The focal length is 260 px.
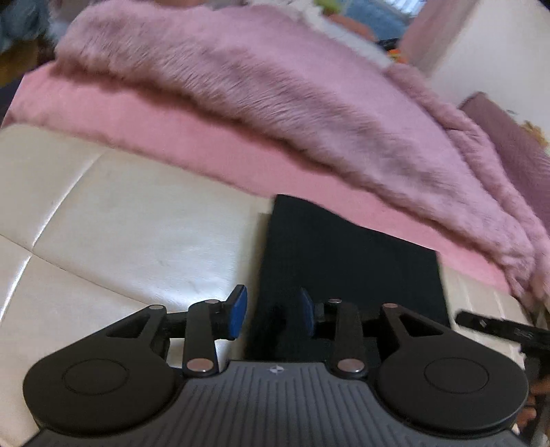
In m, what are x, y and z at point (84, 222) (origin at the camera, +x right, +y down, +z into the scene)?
(-0.174, -0.006, 0.185)

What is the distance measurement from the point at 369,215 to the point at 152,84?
1.130 feet

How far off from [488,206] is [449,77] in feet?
6.713

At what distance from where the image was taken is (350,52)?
1271 mm

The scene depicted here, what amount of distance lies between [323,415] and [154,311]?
0.236 ft

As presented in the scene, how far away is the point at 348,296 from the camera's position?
213 mm

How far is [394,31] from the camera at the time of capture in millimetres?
1740

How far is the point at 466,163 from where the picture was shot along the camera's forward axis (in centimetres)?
88.7

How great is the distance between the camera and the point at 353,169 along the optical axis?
13.23 inches

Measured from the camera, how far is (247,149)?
304mm

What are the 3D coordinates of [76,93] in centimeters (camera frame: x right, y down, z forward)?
(-27.2, -18.5, 23.2)

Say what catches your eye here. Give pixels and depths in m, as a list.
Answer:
- pink blanket (213, 151): 0.289 m
- pants (347, 261): 0.235 m

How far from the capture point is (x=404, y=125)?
1.206 ft

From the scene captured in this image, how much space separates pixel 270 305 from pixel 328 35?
1967 mm

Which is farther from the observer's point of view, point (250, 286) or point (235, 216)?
point (235, 216)

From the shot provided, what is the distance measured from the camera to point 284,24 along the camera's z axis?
1.013 meters

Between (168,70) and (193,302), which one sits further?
(168,70)

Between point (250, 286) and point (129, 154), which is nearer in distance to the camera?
point (250, 286)
